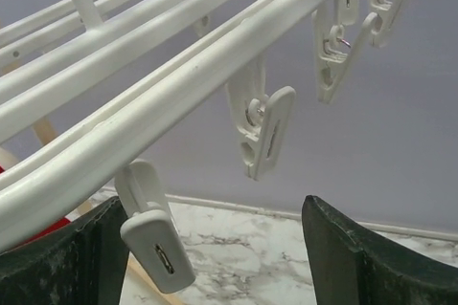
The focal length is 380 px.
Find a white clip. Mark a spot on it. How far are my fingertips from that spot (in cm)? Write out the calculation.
Where the fingertips would meet: at (215, 205), depth ≈ 14.9 cm
White clip: at (148, 232), depth ≈ 11.0 cm
Forward = object depth - fingertip depth = 11.0 - 14.9 = -3.9 cm
Right of the fingertips ≈ -1.8 cm
Down from the fingertips ≈ 0.3 cm
Total distance = √(forward² + right² + down²) = √((-3.9)² + (-1.8)² + 0.3²) = 4.3 cm
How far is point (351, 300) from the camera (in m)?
0.091
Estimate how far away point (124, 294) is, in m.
0.631
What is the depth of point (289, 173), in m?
0.665
